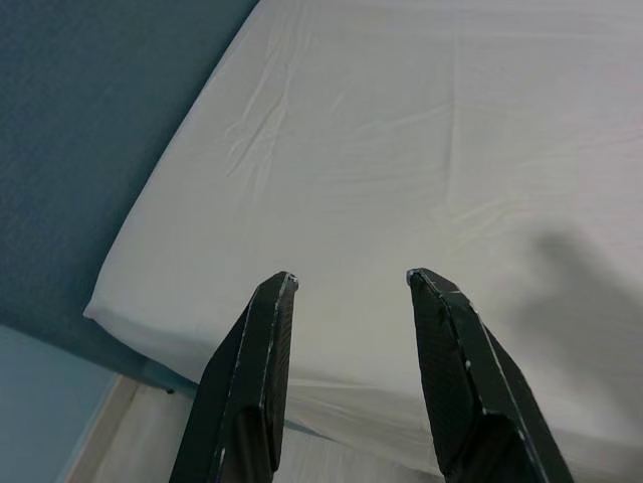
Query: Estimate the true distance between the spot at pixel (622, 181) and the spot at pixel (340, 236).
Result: Approx. 293 mm
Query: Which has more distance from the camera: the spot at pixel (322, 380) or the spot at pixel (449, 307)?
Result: The spot at pixel (322, 380)
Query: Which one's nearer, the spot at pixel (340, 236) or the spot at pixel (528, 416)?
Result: The spot at pixel (528, 416)
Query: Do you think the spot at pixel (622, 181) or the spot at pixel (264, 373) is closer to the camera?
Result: The spot at pixel (264, 373)
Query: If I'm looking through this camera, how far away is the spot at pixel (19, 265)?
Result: Approx. 436 mm
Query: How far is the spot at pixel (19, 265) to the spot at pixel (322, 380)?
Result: Approx. 345 mm
